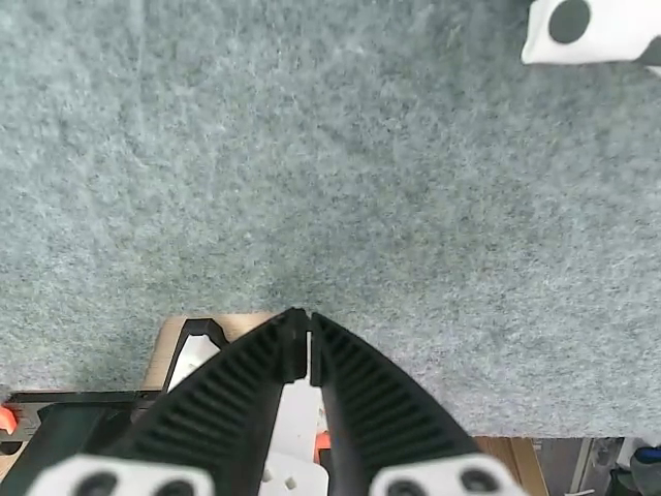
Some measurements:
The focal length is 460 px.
Of the grey mat at pixel (x=311, y=155) and the point at (x=135, y=380), the one in front from the camera's view is the grey mat at pixel (x=311, y=155).
The picture puts the point at (x=208, y=381) at a depth of 9.9 centimeters.
When the point at (x=618, y=323) and the point at (x=347, y=23) are compared by distance to the camera, the closer is the point at (x=347, y=23).
